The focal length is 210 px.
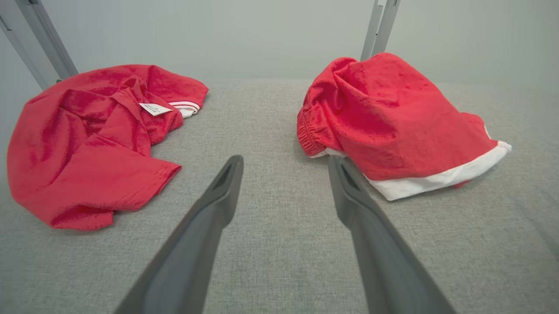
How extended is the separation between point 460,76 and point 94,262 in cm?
105.2

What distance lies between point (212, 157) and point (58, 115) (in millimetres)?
158

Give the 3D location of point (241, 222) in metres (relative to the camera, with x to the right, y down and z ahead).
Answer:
(-0.034, 0.065, 0.188)

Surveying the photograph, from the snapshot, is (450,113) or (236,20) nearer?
(450,113)

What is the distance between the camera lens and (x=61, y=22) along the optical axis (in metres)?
0.60

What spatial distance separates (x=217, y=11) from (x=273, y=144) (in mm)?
549

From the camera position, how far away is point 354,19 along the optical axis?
63.2 cm

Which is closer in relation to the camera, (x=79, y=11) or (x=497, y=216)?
(x=497, y=216)

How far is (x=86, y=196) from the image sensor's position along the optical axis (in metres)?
0.17

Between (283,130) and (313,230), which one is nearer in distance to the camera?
(313,230)

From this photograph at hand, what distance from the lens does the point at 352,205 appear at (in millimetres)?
75

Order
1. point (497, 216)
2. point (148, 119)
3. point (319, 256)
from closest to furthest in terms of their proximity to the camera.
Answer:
point (319, 256), point (497, 216), point (148, 119)

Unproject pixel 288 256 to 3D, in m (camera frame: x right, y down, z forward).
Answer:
(0.007, 0.087, 0.170)

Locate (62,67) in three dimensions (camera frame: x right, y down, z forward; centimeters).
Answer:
(-71.8, -26.8, 66.6)

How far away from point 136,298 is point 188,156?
210mm

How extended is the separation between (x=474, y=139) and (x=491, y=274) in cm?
11.7

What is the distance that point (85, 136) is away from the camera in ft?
0.72

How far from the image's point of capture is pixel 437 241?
7.02 inches

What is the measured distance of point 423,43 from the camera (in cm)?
67.9

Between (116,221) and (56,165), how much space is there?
7.8 cm

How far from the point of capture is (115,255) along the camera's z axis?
0.17 m

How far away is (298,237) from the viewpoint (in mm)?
179

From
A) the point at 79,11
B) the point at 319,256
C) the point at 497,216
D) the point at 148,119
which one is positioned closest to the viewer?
the point at 319,256
